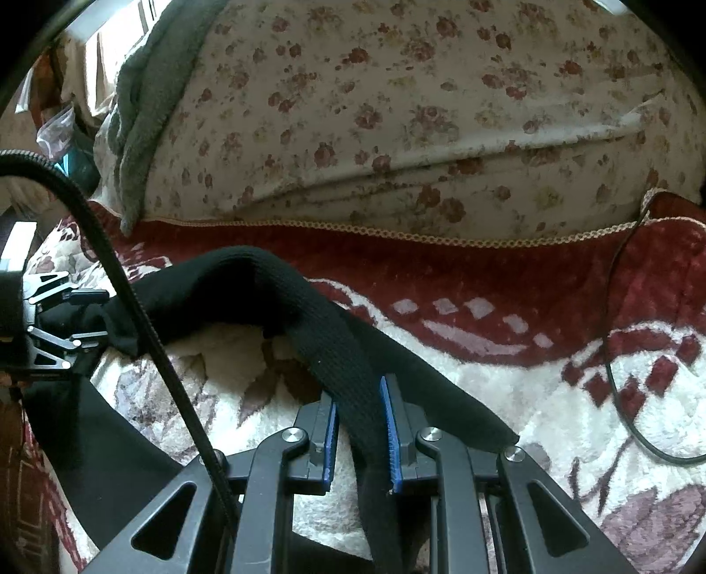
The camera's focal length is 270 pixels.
Pixel 355,198 vs pixel 460,132, which is nearer the lens? pixel 460,132
is pixel 508,123 behind pixel 245,231 depth-wise
Answer yes or no. No
Tell me the distance from the viewpoint to pixel 565,253. Answer in centimetres. Digits only. 19
